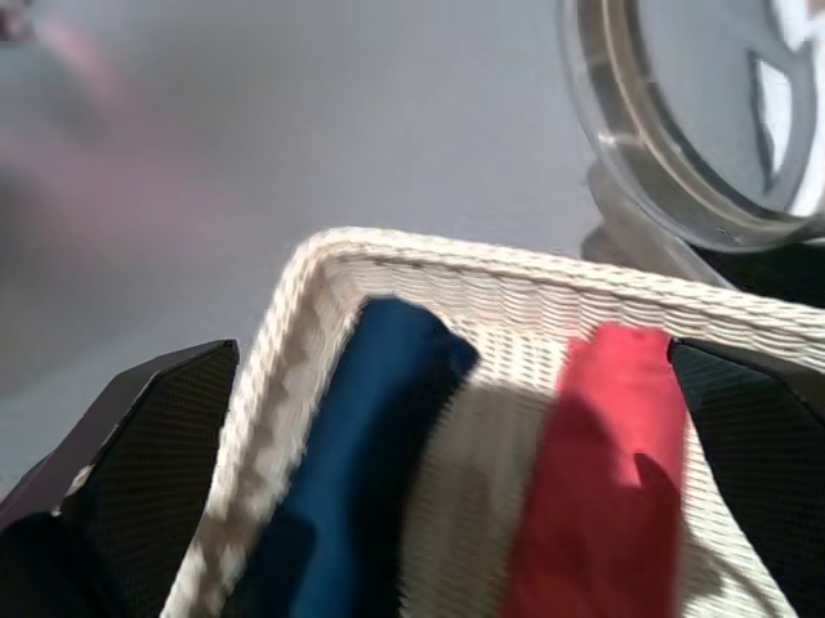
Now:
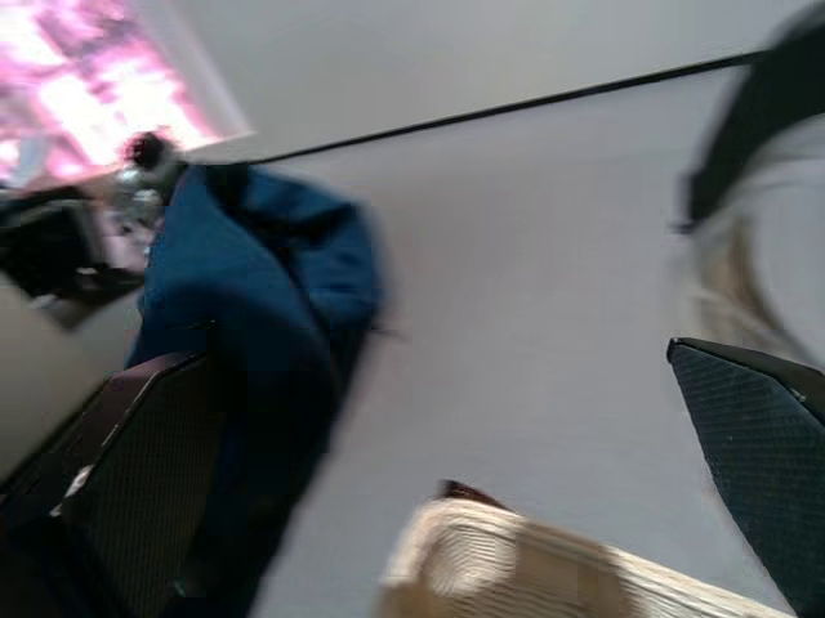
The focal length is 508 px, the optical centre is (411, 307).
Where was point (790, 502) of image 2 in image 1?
on the gripper
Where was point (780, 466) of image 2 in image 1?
on the gripper
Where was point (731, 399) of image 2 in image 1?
on the gripper
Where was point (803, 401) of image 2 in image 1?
on the gripper
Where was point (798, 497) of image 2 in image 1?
on the gripper
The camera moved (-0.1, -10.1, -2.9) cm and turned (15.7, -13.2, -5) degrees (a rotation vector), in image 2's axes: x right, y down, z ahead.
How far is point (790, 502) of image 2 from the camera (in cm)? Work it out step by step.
Same point in image 1: it moves with the camera, so can't triangulate
Estimated depth ~ 7.2 cm
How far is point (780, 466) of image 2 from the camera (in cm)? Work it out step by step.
Same point in image 1: it moves with the camera, so can't triangulate
Estimated depth ~ 7.3 cm
